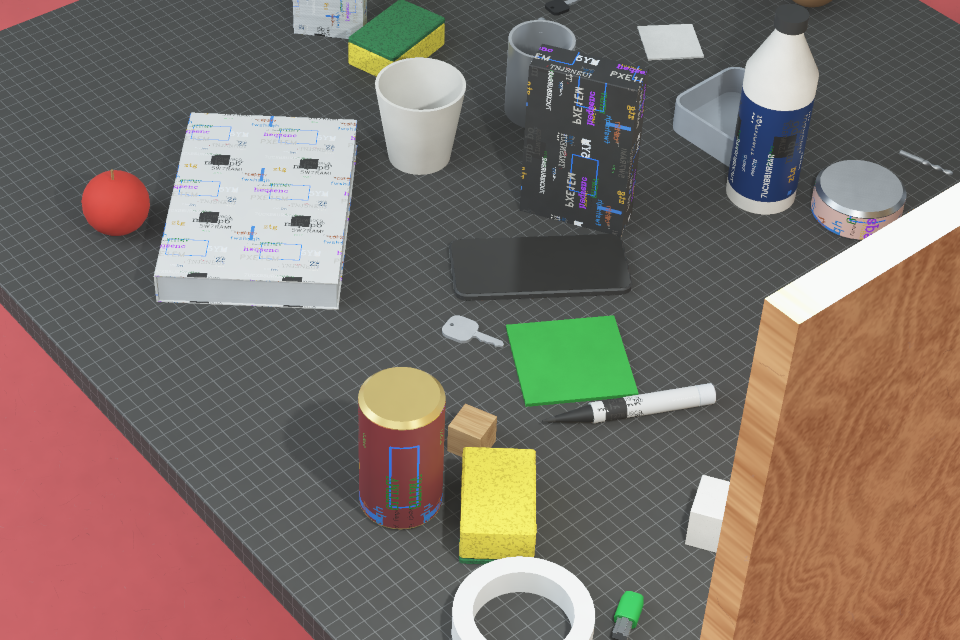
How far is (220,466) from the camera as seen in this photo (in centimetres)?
152.4

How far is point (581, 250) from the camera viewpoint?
172.1 centimetres

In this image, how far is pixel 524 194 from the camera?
5.759 feet

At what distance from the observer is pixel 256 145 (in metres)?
1.778

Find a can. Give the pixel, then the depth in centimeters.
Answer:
[401, 447], 141.3 centimeters

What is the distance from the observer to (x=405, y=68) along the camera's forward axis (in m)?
1.799

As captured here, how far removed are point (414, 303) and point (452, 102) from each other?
0.205 metres

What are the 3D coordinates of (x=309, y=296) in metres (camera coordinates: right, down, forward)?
(-0.150, -0.021, 1.656)

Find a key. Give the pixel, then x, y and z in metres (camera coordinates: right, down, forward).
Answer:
[466, 331], at (-0.012, 0.010, 1.645)

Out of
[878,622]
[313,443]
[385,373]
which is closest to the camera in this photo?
[878,622]

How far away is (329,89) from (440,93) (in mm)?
144

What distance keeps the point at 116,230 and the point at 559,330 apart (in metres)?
0.411

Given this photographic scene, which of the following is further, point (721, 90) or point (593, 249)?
point (721, 90)

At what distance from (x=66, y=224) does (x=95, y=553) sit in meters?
0.639

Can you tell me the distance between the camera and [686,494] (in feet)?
4.988

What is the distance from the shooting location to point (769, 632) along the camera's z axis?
38.25 inches

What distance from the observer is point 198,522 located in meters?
2.292

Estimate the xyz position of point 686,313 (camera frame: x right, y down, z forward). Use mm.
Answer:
(184, -6, 1676)

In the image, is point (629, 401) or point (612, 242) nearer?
point (629, 401)
